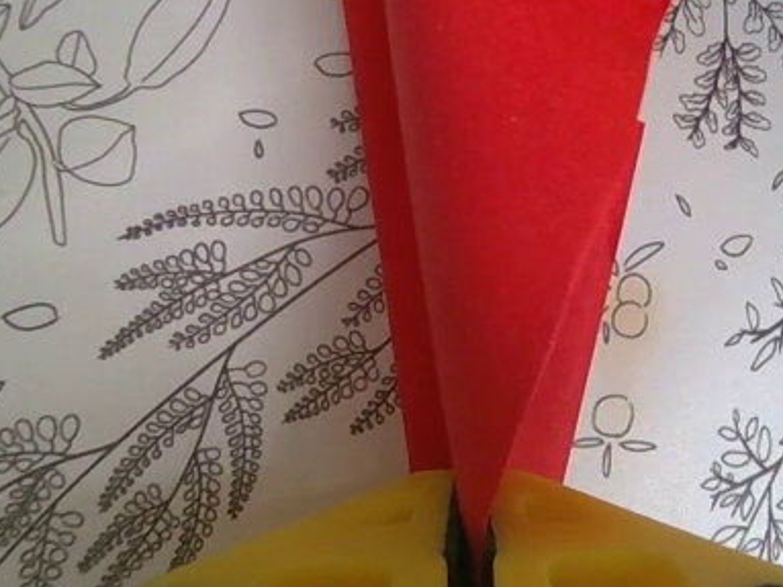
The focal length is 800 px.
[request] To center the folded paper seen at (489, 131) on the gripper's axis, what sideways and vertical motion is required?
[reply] Move the gripper 0.2 cm right and 3.9 cm up.
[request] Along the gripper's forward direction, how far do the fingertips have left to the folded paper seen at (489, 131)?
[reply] 1.9 cm more.
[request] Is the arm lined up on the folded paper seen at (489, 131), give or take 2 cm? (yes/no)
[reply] no
